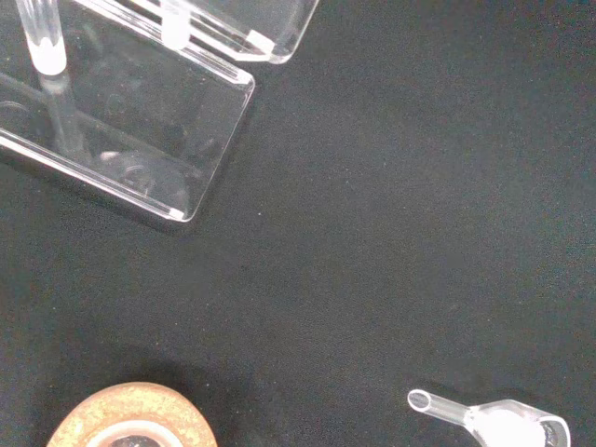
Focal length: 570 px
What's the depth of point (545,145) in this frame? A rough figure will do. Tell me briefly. By my estimate, point (545,145) is 40 cm from the camera.
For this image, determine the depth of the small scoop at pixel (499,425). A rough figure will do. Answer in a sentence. The range from the camera to the small scoop at pixel (499,425) is 34 cm.
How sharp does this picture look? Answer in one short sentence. It looks a little soft and grainy.
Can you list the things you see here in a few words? Clear plastic box, clear tube, brownish ring-shaped object, clear funnel-like piece
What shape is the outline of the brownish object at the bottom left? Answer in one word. Round
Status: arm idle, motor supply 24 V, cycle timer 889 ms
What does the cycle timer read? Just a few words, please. 889 ms
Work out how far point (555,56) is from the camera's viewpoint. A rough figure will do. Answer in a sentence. The estimated depth of point (555,56) from the camera is 41 cm.
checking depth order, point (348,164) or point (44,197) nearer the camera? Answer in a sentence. Of point (348,164) and point (44,197), the one in front from the camera's view is point (44,197).
